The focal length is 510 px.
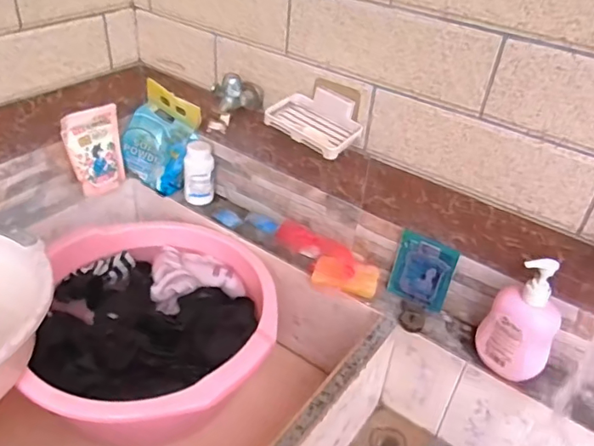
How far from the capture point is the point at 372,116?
2.416 feet

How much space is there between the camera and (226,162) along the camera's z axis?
98.4cm

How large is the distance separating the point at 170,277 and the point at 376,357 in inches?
15.21

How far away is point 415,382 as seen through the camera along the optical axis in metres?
0.819

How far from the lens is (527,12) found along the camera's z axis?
1.842 feet

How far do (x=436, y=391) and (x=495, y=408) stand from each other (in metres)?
0.088

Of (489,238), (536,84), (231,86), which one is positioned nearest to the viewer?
(536,84)

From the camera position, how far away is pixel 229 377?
0.703 m

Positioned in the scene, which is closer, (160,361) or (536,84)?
(536,84)

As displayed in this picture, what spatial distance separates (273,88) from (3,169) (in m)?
0.481

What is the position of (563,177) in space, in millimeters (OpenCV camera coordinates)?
(318, -54, 614)

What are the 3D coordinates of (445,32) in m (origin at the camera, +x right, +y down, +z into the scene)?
(0.179, -0.229, 0.621)

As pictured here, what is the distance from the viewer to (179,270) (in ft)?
3.034

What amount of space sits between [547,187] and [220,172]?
59.0cm

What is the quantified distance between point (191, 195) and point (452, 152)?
20.16 inches

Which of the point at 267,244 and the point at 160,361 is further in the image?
the point at 267,244

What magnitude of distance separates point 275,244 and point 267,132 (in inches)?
7.94

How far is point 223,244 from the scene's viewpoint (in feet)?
3.131

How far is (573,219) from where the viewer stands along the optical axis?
2.066 ft

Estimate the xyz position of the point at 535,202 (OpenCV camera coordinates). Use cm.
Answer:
(30.0, -2.5, 64.9)

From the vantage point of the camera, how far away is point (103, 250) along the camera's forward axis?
0.925 metres

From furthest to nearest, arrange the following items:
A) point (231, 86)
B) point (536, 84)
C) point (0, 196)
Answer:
1. point (0, 196)
2. point (231, 86)
3. point (536, 84)
